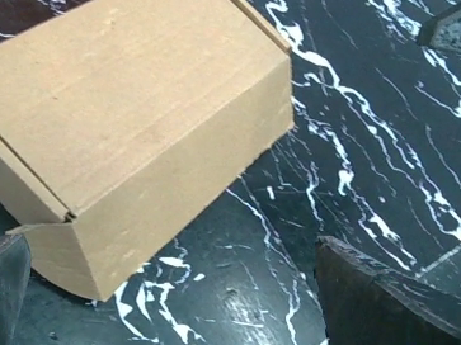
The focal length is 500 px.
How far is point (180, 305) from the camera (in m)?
0.257
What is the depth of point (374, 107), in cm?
38.0
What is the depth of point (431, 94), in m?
0.411
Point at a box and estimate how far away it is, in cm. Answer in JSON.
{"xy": [106, 122], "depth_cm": 23.2}
